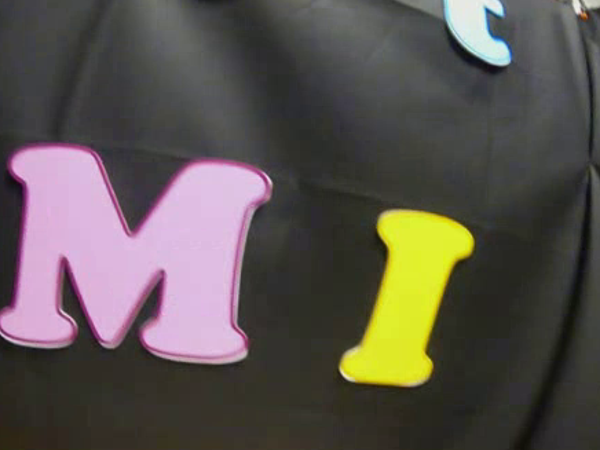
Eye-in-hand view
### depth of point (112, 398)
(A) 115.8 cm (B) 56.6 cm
(B)

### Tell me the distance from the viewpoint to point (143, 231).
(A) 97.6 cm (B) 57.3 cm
(B)

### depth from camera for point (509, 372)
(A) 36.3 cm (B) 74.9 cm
(B)

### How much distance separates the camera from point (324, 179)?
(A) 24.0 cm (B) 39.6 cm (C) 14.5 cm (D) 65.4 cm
(D)

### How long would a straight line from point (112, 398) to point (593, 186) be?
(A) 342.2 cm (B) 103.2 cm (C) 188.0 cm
(B)

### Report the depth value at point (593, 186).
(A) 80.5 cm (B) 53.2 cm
(A)

